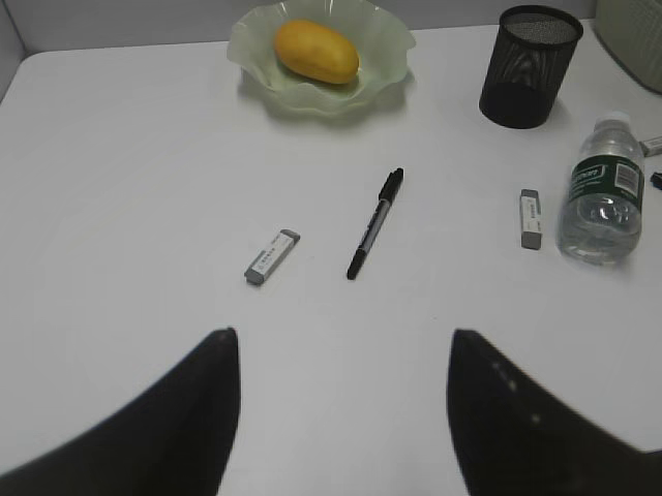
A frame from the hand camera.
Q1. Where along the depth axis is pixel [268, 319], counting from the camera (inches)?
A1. Roughly 15.6 inches.

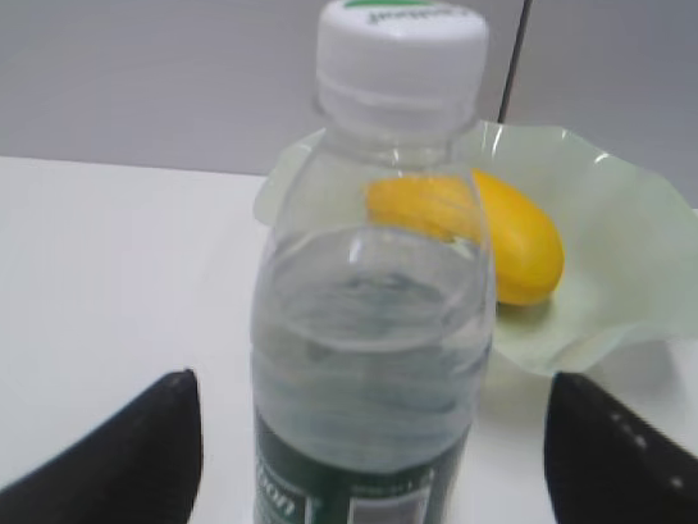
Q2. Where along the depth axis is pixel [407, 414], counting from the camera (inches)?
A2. Roughly 5.3 inches.

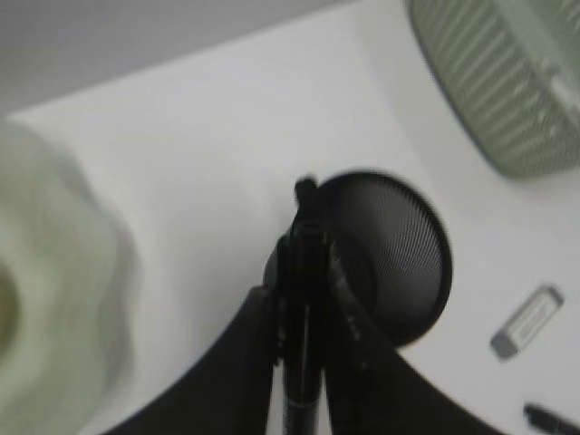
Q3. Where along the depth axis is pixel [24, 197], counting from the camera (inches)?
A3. Roughly 9.7 inches.

